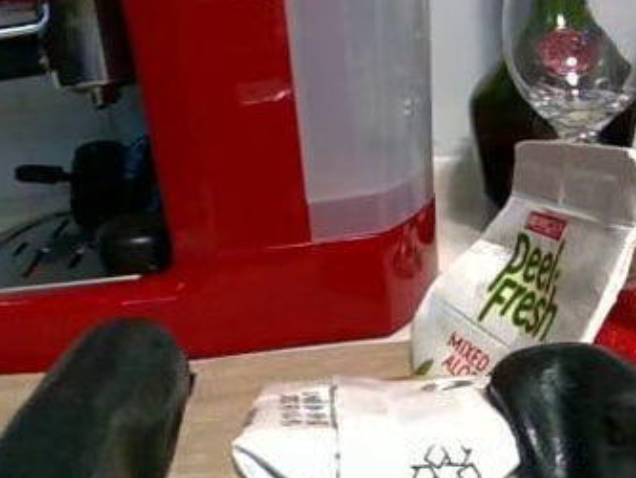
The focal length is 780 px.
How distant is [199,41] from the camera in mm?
331

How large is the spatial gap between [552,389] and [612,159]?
97mm

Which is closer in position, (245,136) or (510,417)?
(510,417)

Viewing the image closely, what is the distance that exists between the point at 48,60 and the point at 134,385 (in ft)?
1.179

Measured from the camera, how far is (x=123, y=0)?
33.0 centimetres

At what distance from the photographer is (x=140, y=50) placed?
1.097ft

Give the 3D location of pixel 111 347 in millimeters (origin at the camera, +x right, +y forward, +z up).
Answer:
(-25, 93, -13)

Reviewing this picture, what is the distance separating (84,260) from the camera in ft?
1.338

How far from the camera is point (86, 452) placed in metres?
0.068

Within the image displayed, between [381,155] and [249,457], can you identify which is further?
[381,155]

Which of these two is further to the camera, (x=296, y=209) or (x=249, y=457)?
(x=296, y=209)

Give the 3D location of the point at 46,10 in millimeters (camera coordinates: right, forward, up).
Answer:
(-126, 360, 105)

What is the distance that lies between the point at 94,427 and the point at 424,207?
331mm

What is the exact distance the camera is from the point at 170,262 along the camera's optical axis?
36.7 cm

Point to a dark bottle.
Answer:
(501, 134)

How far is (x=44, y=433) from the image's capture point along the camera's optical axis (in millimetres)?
70

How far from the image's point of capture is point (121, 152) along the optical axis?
1.714 feet

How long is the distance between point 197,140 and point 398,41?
0.100 metres
